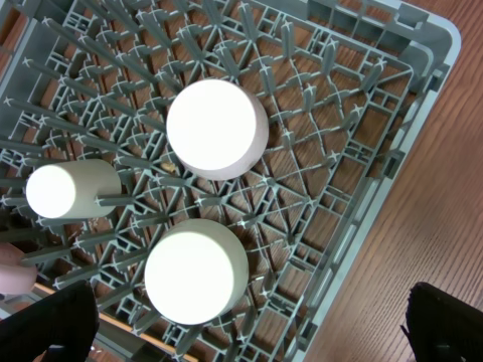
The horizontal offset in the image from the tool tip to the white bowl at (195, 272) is 2.3 inches left.
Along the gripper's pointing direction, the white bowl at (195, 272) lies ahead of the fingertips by 7.8 inches.
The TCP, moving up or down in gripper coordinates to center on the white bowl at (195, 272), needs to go 6.3 inches down.
